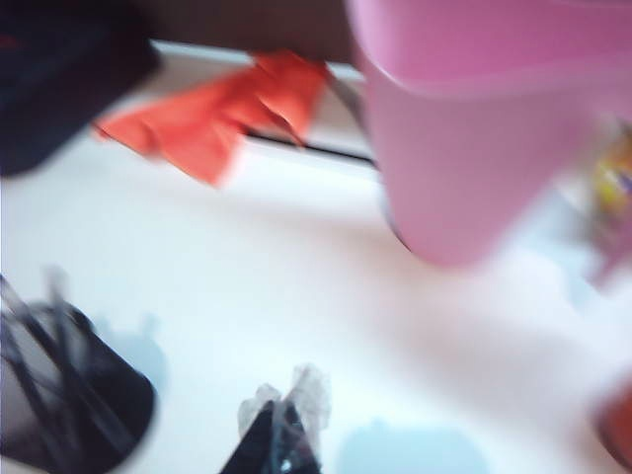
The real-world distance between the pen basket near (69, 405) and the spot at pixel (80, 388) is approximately one centimetre.
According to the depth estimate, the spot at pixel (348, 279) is thirty-seven centimetres from the camera.
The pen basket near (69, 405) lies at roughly twenty-six centimetres from the camera.
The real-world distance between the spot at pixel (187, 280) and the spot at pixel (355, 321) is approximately sixteen centimetres.
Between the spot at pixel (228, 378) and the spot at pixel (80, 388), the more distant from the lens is the spot at pixel (228, 378).
